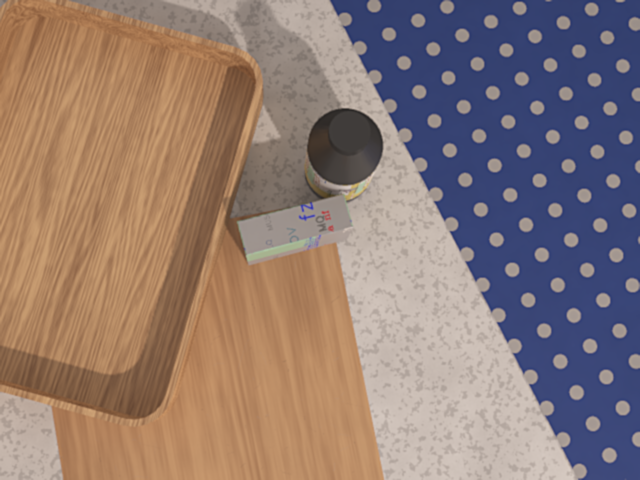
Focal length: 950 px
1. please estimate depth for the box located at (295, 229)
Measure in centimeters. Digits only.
74.0
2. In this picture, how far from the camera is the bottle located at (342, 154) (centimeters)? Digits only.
69.3
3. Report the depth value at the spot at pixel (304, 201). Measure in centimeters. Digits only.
81.5
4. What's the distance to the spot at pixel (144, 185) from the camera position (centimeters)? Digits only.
80.7
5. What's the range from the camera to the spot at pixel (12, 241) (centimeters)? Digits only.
79.5
